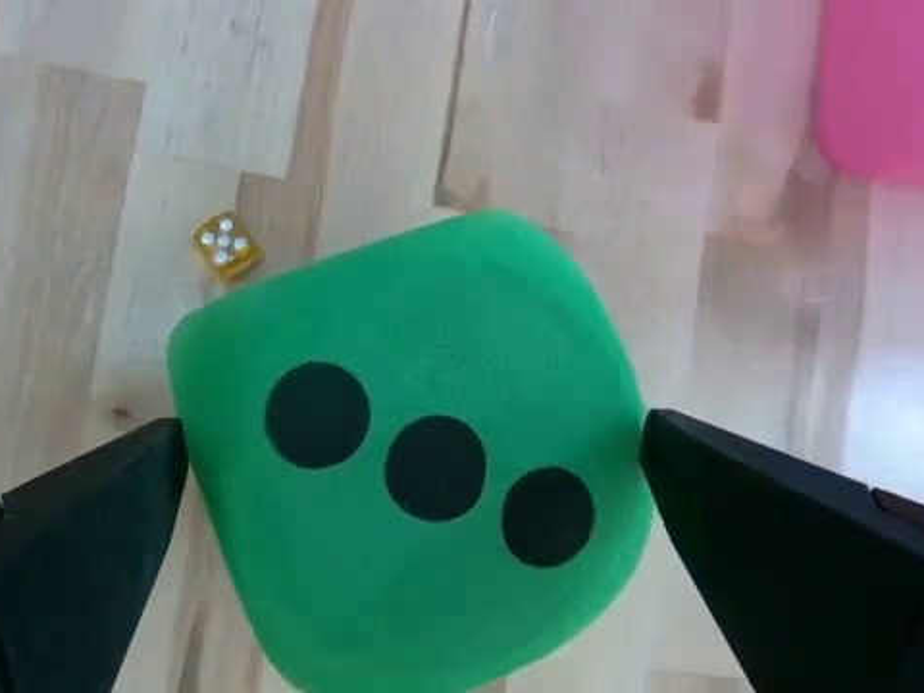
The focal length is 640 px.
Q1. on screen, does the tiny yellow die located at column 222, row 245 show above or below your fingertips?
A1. Above.

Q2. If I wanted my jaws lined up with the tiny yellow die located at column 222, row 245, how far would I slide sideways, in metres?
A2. Left 0.050m.

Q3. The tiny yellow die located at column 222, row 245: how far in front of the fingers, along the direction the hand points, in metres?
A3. 0.071m.

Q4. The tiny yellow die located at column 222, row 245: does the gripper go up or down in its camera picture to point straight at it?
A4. Up.

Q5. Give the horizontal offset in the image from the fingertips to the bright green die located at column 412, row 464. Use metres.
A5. Left 0.004m.

